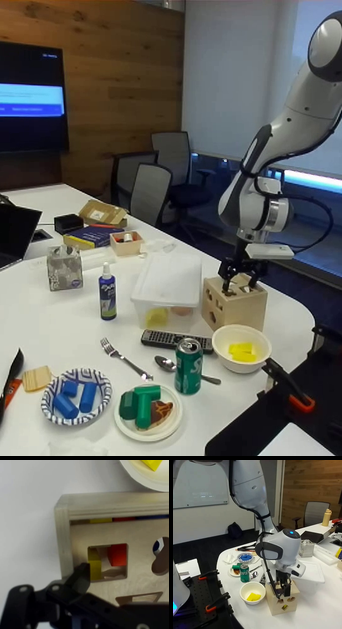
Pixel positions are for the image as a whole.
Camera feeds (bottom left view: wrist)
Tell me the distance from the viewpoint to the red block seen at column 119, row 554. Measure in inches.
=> around 6.4 inches
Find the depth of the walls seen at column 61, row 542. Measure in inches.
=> around 5.2 inches
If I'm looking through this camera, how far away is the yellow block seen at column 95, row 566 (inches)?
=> around 6.3 inches
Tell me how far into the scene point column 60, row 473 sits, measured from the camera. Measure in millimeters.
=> around 248 millimeters
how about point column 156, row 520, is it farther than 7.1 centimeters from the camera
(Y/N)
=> Y
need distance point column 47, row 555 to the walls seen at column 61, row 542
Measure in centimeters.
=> around 15.6 centimeters
